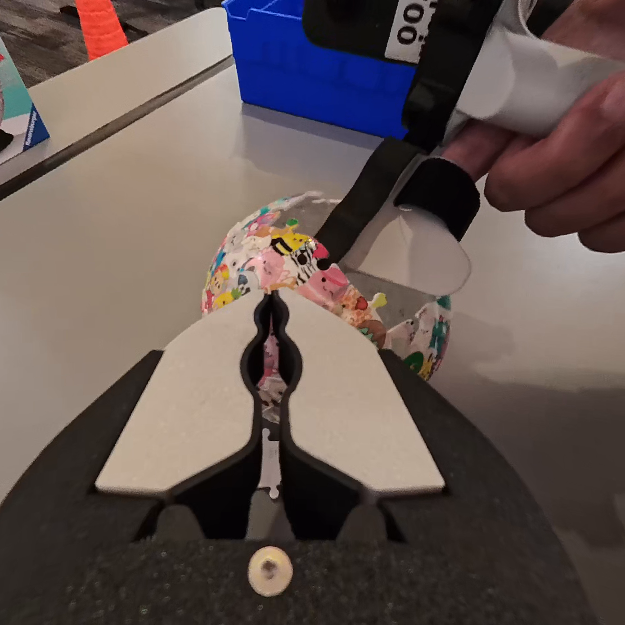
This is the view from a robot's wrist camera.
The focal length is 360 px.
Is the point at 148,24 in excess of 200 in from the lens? nope
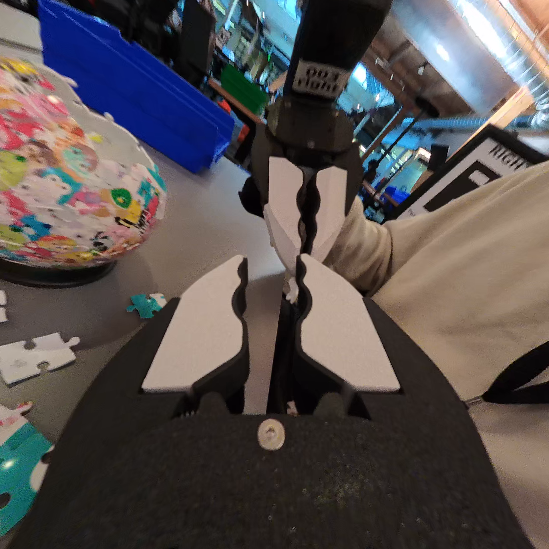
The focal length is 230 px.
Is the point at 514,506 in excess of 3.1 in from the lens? yep
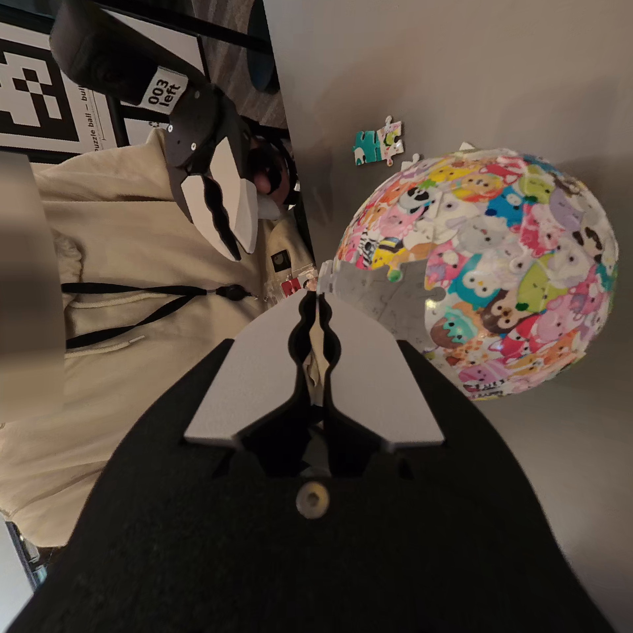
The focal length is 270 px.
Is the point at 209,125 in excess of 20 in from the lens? nope
